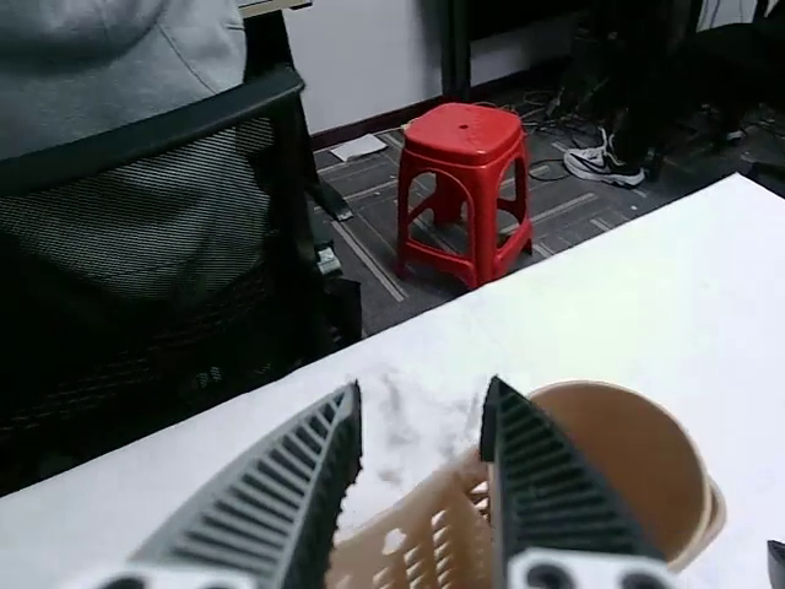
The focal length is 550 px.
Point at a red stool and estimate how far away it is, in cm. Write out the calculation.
Location: (464, 185)
Endpoints: (462, 281), (469, 103)
Apparent span = √((469 - 462)² + (281 - 103)²) = 178 px
Actual span ≈ 46.6 cm
Depth = focal length × actual span / apparent span = 550 × 46.6 / 178 = 144.0 cm
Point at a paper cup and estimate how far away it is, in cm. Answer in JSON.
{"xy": [626, 466], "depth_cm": 21.8}
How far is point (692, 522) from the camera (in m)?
0.18
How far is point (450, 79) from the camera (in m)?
2.02
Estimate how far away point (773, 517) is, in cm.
34.6
